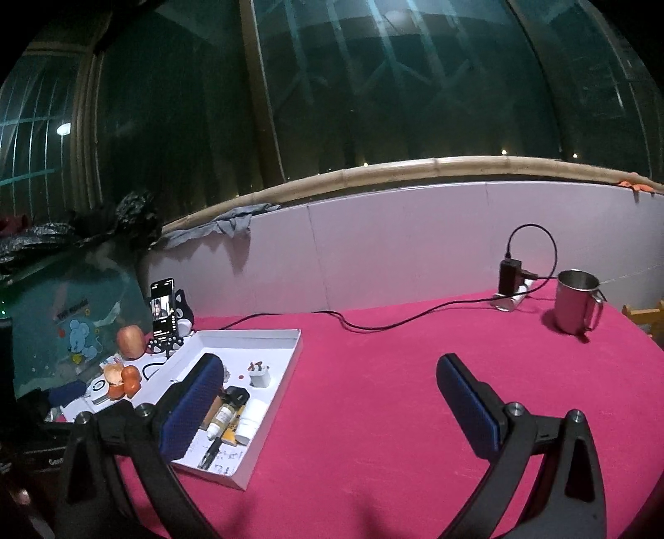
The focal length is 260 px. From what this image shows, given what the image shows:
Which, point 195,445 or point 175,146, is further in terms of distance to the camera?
point 175,146

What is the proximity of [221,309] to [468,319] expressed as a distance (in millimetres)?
605

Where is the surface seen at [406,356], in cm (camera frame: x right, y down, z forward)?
(12.5, 12.5, 39.0)

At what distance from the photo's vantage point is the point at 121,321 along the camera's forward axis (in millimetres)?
532

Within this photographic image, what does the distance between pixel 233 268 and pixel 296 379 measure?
341 millimetres

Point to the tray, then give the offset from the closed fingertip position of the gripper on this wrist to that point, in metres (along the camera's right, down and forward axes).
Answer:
[270, 419], offset (-0.079, 0.147, 0.166)

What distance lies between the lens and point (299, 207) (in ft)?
1.740

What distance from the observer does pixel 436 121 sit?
0.577 meters

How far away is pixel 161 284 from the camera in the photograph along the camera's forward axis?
543 millimetres

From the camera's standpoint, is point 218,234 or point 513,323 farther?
point 218,234

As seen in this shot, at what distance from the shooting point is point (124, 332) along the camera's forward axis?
1.540 ft

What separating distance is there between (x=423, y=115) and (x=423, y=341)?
60.5 centimetres

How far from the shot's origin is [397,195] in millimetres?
489

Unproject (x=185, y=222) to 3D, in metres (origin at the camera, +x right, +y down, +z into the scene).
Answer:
(-0.389, -0.156, 0.603)

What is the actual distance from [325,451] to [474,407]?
0.247 m

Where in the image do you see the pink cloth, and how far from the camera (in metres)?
[394,394], 0.319 metres

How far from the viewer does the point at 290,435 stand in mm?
284

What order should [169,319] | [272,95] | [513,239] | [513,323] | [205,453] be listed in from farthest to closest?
[272,95], [169,319], [513,239], [513,323], [205,453]

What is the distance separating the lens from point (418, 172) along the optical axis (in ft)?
1.641
